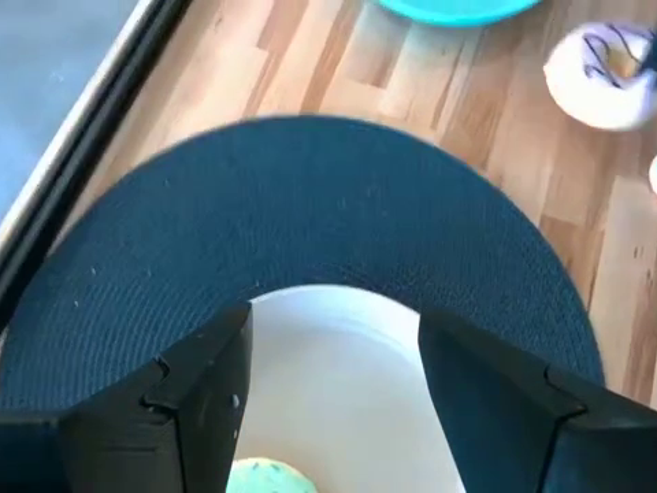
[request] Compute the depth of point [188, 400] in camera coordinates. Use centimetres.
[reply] 6.3 cm
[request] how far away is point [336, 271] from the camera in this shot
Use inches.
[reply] 12.0 in
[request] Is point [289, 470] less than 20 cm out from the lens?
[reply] no
